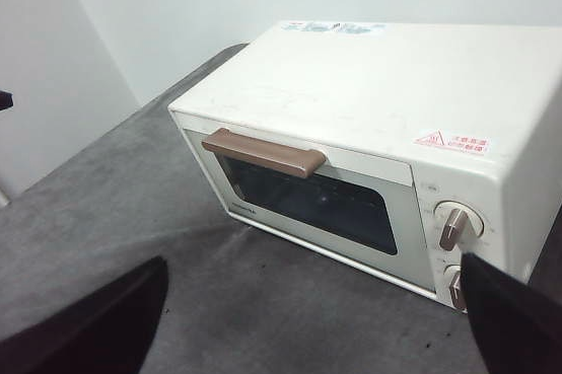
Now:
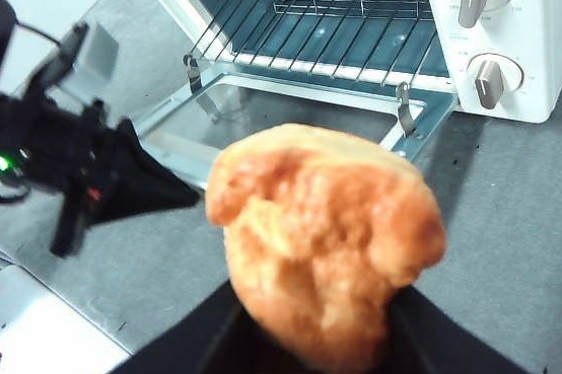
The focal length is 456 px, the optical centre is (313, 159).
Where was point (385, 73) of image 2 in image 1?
[376, 253]
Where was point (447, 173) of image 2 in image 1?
[421, 356]
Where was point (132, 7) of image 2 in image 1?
[157, 134]
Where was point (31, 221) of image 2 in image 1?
[19, 327]
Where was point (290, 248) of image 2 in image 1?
out of view
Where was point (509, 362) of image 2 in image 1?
on the gripper
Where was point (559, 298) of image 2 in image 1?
out of view
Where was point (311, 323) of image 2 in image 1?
out of view
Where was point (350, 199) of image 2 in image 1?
out of view
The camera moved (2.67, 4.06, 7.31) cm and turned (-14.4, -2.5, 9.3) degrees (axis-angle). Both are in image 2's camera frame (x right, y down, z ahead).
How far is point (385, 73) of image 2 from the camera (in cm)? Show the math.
Same point in image 1: (376, 253)
Lens distortion: small
Without the rotation = (376, 253) rotated by (14.4, 2.5, -9.3) degrees = (400, 125)
Shift in y = 125 - 73 = 52 px
Pixels from centre = 125 - 159 = -34 px
Depth = (focal length * move down - pixels from centre * move ahead) / shift = (456 * 4.06 - (-34) * 7.31) / 52 = (1851.36 - (-248.54)) / 52 = 2099.9 / 52 = 40.4 cm
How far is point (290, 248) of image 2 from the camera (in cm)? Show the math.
Same point in image 1: out of view, so can't triangulate
Depth: about 8.3 cm
